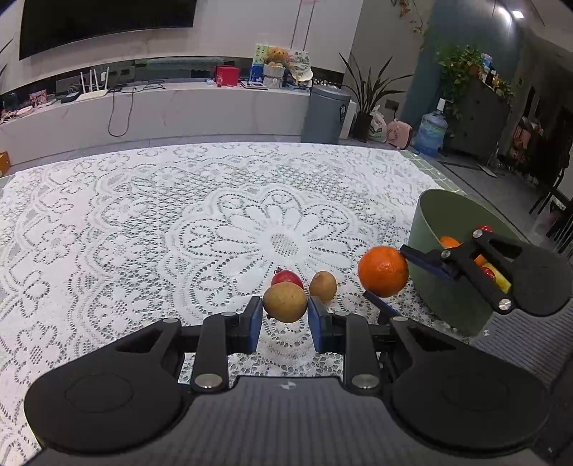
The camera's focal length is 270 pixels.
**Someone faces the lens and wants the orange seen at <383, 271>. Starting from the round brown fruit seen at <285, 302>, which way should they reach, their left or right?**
Left

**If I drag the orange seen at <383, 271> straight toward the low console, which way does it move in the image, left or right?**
Left

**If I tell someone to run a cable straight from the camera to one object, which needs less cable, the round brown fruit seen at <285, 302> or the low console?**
The round brown fruit

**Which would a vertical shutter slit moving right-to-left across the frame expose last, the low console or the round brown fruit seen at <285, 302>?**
The low console

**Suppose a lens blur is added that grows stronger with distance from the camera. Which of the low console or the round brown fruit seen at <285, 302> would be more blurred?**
The low console

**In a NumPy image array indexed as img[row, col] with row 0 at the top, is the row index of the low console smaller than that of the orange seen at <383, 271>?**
Yes

